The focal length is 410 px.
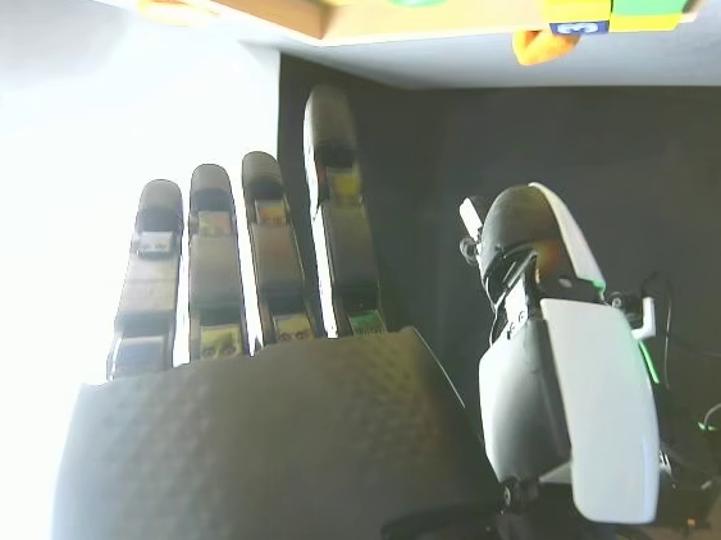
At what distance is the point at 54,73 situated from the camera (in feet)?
1.196

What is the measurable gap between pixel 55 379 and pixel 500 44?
22.49 inches

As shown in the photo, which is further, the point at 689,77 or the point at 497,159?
the point at 497,159

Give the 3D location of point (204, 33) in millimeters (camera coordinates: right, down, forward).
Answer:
(-163, -247, 434)

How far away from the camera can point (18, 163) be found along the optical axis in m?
0.361

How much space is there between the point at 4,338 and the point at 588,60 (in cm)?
67.6

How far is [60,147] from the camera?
38.0 cm

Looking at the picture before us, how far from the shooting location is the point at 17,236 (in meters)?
0.370

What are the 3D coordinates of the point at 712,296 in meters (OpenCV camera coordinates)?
(0.687, 0.050, 0.738)

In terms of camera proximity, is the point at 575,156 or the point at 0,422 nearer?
the point at 0,422

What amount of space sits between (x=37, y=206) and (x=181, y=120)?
0.528ft

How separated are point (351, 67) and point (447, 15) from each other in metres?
0.362

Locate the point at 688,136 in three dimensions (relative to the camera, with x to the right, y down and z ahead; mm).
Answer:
(573, -236, 676)

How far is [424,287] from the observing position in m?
0.859

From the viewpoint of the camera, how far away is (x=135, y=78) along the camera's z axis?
1.333 feet

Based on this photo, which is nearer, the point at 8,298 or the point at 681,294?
the point at 8,298

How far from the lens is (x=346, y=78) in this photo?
0.633 meters

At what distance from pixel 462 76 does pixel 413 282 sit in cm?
40.4

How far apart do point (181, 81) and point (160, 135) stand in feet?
0.197

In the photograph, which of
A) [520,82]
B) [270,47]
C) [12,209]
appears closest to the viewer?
[12,209]

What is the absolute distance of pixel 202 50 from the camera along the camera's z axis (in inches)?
17.28

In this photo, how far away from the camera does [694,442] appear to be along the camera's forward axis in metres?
0.348

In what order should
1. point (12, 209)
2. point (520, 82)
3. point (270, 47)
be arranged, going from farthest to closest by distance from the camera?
point (520, 82)
point (270, 47)
point (12, 209)
